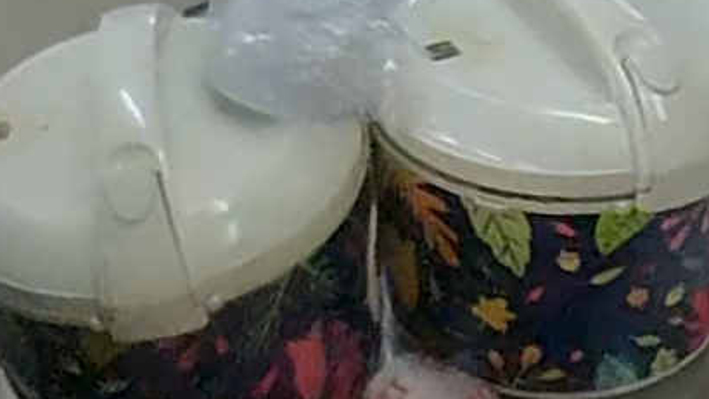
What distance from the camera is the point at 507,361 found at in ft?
2.122

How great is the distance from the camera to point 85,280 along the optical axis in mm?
508

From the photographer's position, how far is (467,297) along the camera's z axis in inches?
24.34

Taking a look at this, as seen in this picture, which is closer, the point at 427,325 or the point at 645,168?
the point at 645,168

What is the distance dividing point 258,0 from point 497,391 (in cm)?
29.8

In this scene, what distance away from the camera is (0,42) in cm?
230.6

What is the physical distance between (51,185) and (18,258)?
0.046 metres

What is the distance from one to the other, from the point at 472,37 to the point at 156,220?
0.229 meters

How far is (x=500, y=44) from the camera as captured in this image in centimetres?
61.1

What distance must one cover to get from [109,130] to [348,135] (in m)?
0.139

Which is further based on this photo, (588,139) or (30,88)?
(30,88)

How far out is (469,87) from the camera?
0.582 metres

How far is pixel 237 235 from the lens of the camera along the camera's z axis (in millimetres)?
593

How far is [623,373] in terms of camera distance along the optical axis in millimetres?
642

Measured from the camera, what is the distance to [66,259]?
0.513 metres

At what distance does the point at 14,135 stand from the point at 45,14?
75.71 inches

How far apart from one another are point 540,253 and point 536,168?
0.183ft

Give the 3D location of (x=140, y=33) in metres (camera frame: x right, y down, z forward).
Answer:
(-0.133, -0.103, 0.640)

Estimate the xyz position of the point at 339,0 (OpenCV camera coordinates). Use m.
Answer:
(-0.008, -0.105, 0.544)

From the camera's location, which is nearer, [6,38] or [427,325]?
[427,325]

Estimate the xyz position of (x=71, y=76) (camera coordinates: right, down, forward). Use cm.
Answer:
(-17.0, -7.3, 61.6)

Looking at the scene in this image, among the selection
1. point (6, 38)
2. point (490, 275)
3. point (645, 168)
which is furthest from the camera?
point (6, 38)

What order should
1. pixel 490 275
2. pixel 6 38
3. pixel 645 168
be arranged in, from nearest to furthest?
pixel 645 168 → pixel 490 275 → pixel 6 38
